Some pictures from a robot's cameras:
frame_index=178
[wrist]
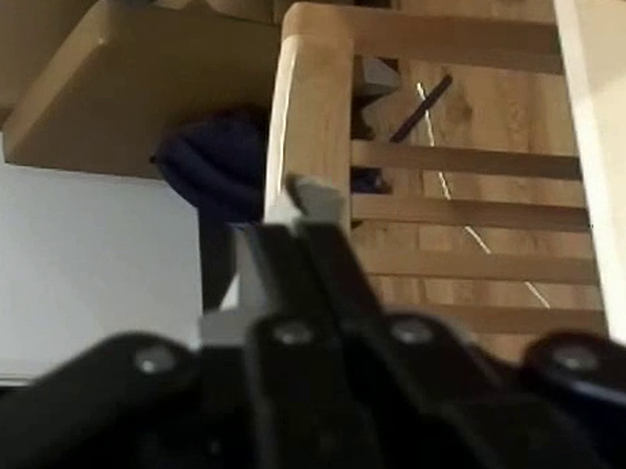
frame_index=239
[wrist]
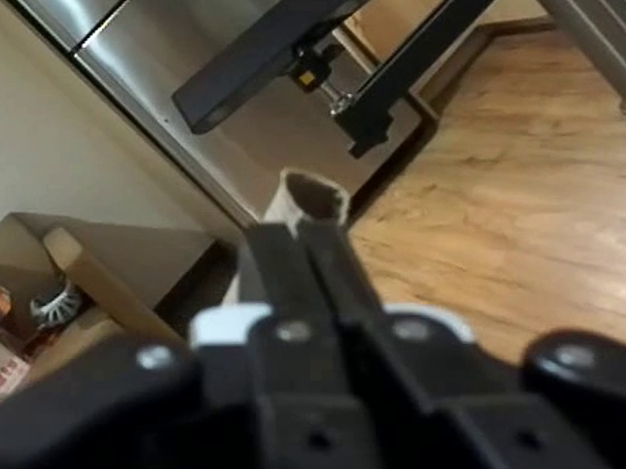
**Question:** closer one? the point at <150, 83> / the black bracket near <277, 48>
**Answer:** The black bracket near <277, 48>

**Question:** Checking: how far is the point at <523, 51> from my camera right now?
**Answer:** 3.96 metres

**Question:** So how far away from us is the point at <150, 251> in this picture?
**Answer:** 4.29 metres

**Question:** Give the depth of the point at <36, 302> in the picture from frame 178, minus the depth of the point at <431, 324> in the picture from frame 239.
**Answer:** 3.28 metres

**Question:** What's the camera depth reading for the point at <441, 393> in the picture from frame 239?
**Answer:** 0.12 metres

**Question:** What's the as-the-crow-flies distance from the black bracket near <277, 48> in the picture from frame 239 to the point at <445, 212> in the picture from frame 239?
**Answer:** 2.78 metres

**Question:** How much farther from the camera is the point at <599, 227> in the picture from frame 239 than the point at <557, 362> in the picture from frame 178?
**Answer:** 2.64 metres

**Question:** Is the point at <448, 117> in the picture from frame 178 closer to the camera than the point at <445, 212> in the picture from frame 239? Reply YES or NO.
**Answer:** YES

